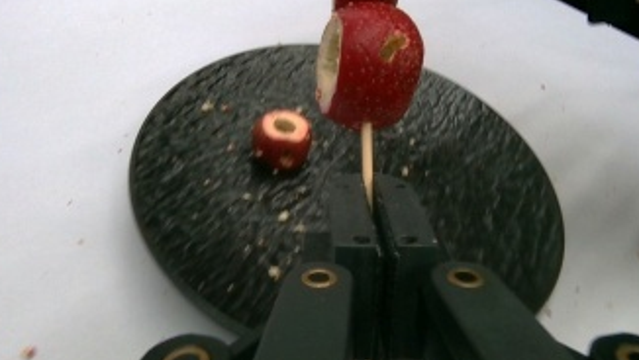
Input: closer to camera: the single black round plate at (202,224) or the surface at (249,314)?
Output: the surface at (249,314)
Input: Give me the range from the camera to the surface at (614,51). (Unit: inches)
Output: 15.7 in
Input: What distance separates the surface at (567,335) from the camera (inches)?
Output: 7.3 in
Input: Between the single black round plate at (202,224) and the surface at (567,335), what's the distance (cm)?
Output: 16.8 cm
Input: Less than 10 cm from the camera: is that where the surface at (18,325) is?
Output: no
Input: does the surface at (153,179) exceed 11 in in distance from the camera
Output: no
